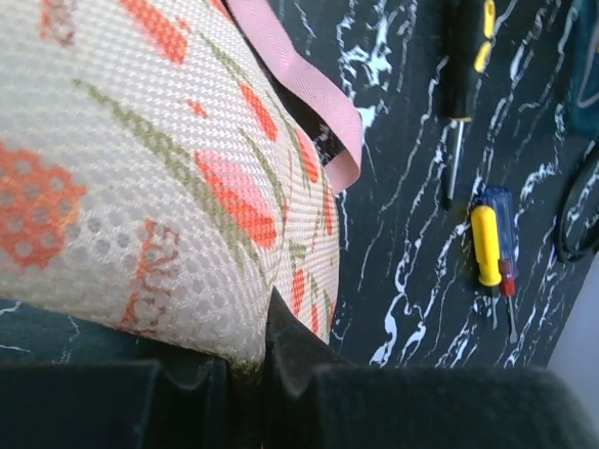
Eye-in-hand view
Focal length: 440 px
Which is more close to camera, the spot at pixel [234, 109] or the spot at pixel [545, 200]?
a: the spot at pixel [545, 200]
b: the spot at pixel [234, 109]

b

Please tell me the depth of the spot at pixel [259, 302] as seen from the camera.
a: 178 millimeters
b: 94 millimeters

b

Tell which is farther away: the spot at pixel [536, 335] or the spot at pixel [497, 326].
a: the spot at pixel [536, 335]
b: the spot at pixel [497, 326]

a

